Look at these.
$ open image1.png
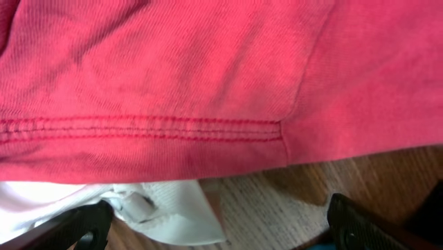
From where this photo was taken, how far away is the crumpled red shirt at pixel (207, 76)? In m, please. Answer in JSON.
{"result_m": 0.075}
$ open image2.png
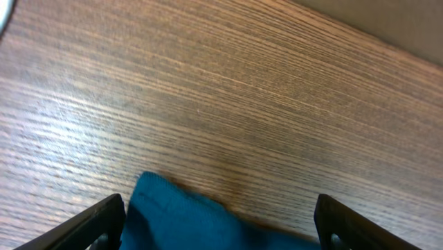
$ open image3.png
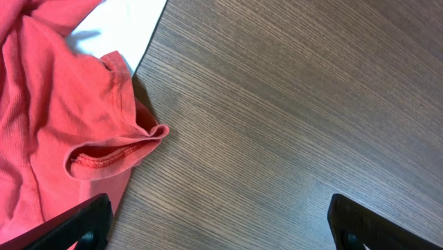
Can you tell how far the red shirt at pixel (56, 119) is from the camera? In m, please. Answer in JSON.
{"result_m": 0.171}
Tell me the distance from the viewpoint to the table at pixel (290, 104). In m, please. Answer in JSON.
{"result_m": 0.223}
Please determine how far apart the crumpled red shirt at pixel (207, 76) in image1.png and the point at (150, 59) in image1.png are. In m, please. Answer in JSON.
{"result_m": 0.019}
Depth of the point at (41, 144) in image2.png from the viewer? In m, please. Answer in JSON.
{"result_m": 0.111}
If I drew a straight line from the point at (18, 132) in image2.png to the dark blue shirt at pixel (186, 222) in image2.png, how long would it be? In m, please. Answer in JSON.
{"result_m": 0.095}
